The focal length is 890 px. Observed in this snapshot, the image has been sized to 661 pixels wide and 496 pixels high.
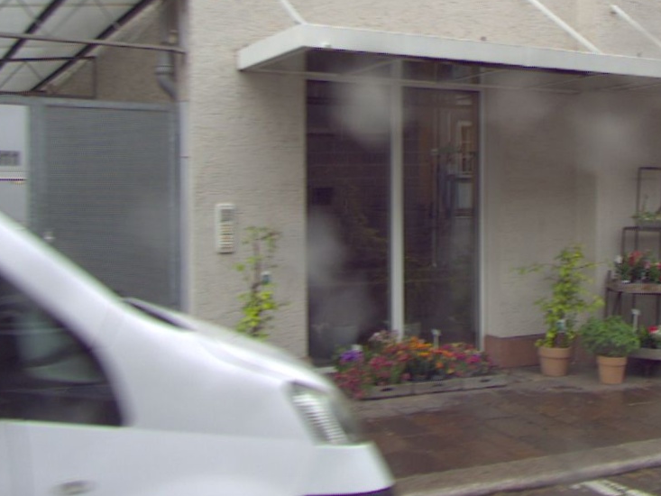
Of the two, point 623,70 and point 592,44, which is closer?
point 592,44

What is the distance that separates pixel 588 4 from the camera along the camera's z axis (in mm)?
7818

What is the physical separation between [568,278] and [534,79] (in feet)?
5.74

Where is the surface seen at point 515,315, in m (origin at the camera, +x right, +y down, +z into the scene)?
(1.68, 0.58, 7.93)

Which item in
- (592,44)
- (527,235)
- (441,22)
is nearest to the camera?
(592,44)

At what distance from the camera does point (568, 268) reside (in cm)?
794

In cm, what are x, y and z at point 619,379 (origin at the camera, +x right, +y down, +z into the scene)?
(245, 106, 736)

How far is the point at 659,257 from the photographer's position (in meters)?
7.64

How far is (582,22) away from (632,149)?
1223mm

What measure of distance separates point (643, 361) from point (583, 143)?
6.35ft

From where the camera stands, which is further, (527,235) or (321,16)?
(527,235)

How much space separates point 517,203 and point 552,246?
1.73 ft

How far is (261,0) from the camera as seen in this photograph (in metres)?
6.65

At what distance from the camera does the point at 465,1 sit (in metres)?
7.50

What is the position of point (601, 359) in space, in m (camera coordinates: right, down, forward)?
(2.24, 0.89, 7.21)

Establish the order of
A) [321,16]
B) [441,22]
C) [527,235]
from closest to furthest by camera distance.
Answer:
1. [321,16]
2. [441,22]
3. [527,235]

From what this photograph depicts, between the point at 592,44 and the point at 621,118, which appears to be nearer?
the point at 592,44

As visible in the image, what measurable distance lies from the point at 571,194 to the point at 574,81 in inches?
39.3

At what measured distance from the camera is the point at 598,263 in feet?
26.1

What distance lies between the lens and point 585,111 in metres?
7.91

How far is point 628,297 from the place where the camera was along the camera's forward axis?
24.9 feet

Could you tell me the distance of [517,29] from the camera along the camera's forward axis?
7.74 metres

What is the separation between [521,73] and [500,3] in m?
0.63
